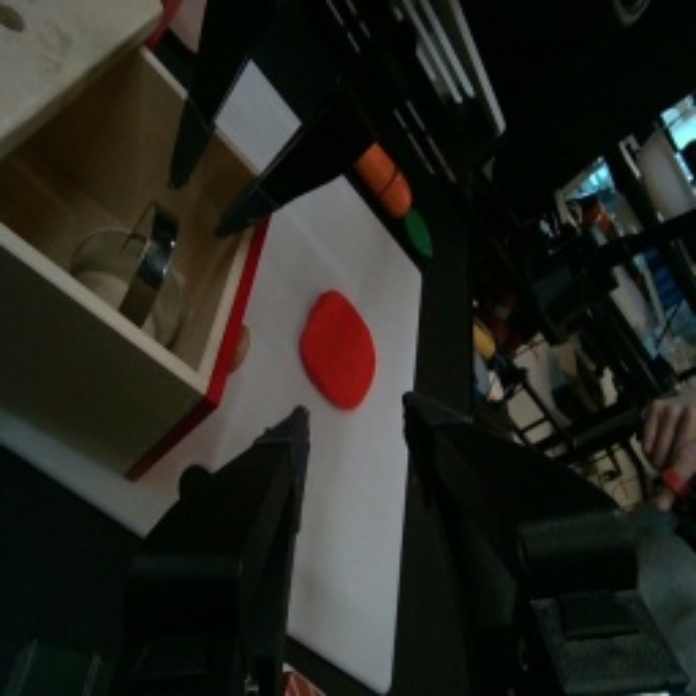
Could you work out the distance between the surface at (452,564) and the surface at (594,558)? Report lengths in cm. Roughly 4.4 cm in a straight line.
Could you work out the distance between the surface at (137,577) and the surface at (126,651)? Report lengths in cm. Roughly 0.9 cm in a straight line.
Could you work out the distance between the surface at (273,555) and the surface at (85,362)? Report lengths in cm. Roughly 10.7 cm in a straight line.
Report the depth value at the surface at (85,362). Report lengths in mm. Close to 167 mm.
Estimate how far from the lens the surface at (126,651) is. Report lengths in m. Approximately 0.068 m.
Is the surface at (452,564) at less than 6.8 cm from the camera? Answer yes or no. no
